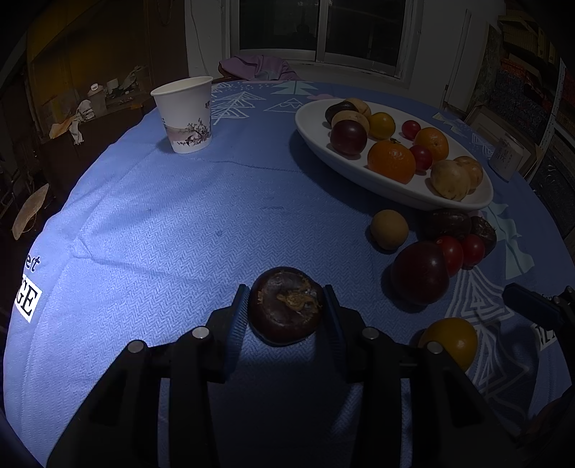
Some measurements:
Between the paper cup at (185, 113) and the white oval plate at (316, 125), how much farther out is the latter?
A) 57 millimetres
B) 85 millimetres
A)
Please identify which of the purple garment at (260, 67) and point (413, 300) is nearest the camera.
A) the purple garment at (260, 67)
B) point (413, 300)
B)
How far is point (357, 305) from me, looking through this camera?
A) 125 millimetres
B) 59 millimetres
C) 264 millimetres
A)
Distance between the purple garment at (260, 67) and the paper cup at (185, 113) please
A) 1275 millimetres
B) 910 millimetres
B)
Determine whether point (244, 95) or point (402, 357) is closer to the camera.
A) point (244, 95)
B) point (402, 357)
B)
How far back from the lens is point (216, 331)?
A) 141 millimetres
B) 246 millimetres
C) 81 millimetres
C)
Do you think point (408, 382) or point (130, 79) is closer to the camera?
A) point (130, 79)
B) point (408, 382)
B)
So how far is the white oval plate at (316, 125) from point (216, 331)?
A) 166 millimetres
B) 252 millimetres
B)
